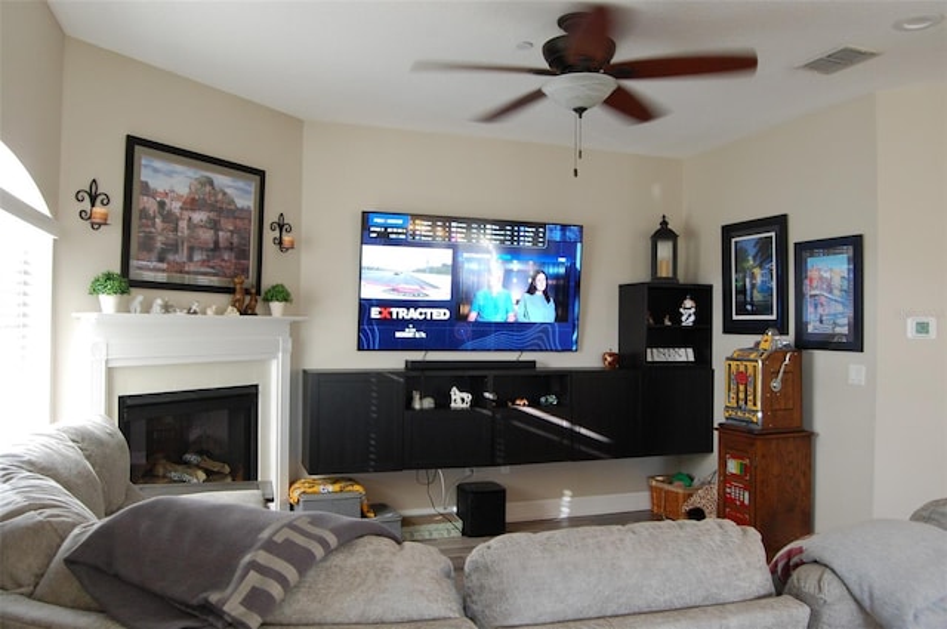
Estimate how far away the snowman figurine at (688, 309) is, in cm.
518.8
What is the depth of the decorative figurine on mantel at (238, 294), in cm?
416.4
